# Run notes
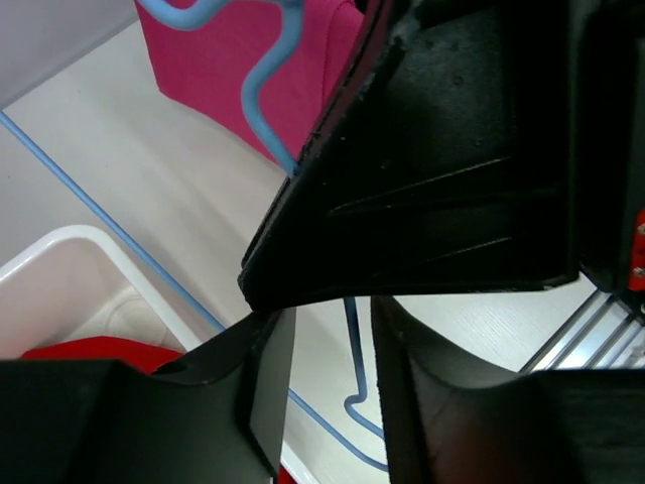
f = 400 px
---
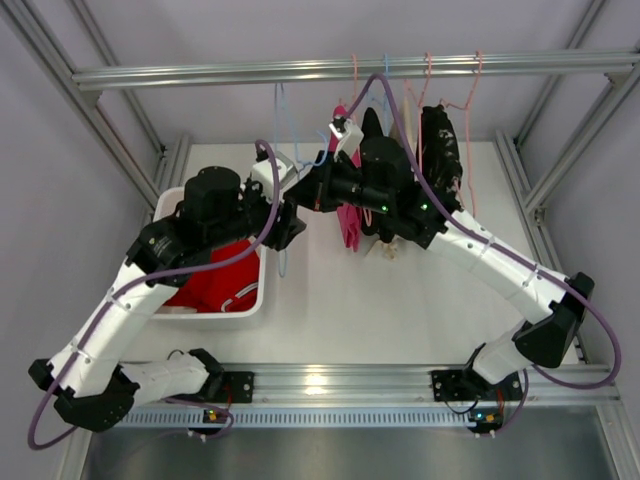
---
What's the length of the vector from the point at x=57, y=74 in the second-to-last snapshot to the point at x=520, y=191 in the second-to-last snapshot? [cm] I get 67.0 cm.
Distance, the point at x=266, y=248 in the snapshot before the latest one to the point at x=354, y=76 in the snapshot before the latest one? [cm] Around 4.4 cm.
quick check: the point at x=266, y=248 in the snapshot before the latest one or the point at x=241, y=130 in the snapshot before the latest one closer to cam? Closer: the point at x=266, y=248 in the snapshot before the latest one
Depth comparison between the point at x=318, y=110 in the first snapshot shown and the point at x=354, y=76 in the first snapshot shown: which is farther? The point at x=318, y=110 in the first snapshot shown.
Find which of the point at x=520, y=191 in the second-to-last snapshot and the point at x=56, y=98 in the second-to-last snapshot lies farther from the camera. The more distant is the point at x=56, y=98 in the second-to-last snapshot.
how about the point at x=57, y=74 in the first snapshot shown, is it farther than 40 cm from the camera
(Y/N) Y
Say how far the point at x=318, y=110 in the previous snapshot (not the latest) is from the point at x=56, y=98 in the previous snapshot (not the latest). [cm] They're about 45.2 cm apart.
